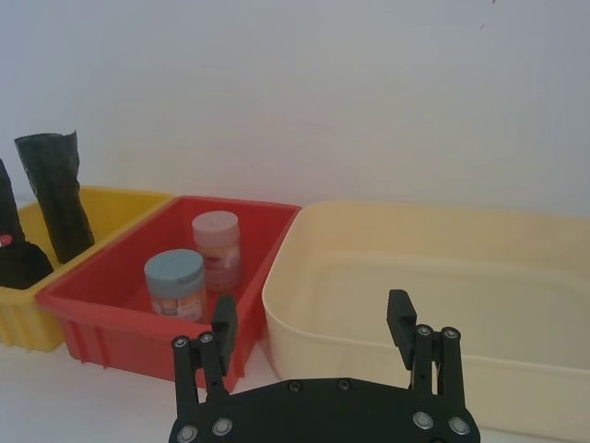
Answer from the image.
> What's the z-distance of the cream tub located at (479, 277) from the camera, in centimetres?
About 43.4 cm.
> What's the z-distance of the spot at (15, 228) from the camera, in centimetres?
About 33.2 cm.
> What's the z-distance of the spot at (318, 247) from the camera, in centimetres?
About 47.4 cm.
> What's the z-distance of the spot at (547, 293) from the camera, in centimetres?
About 40.7 cm.
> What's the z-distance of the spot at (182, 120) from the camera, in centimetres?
About 52.6 cm.
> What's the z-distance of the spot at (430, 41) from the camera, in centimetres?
About 39.8 cm.
